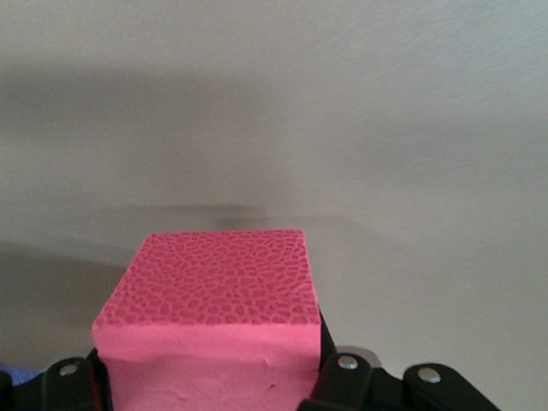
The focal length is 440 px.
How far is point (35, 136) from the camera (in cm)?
20.6
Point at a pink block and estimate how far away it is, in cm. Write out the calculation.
Position in the image: (206, 333)
Edge pixels: (93, 330), (319, 330)
Apparent span = 319 - 93 = 226 px
Actual span ≈ 5.9 cm
Depth = focal length × actual span / apparent span = 440 × 5.9 / 226 = 11.5 cm
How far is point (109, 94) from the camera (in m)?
0.198
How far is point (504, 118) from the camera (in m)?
0.189
